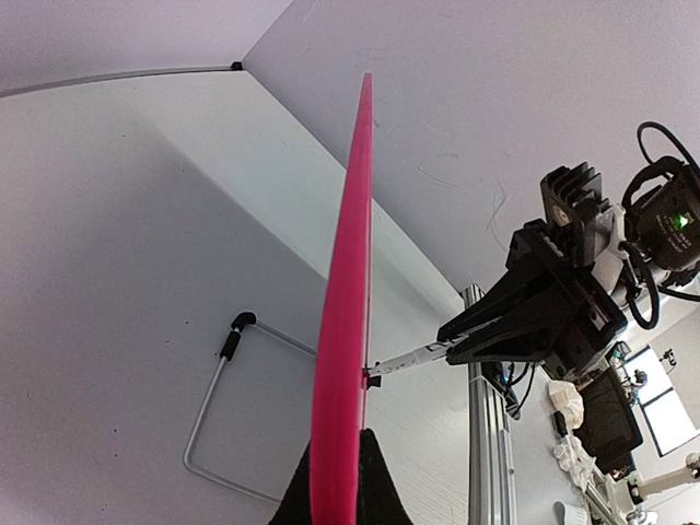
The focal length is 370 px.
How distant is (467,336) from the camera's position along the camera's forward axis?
8.49 inches

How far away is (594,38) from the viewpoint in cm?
52.7

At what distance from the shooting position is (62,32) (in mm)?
280

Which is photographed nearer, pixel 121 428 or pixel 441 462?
pixel 121 428

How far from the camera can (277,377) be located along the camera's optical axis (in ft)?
1.042

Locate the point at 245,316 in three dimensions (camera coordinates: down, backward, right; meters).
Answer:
(0.055, -0.330, -0.085)

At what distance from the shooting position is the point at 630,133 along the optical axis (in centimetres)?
57.8

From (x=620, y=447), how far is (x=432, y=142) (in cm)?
183.3

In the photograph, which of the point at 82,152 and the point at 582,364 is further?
the point at 82,152

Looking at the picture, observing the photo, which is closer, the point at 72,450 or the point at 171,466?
the point at 72,450

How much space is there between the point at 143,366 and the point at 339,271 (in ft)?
0.743

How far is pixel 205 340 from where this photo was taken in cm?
28.8

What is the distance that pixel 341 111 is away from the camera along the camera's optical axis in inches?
28.85

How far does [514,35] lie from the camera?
1.898 ft

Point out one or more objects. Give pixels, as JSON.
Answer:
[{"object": "bent wire stand", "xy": [218, 372]}]

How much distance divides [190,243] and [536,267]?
29.6 cm

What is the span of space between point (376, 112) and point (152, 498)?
2.375 ft

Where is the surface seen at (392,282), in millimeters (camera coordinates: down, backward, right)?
(43, -598, 86)
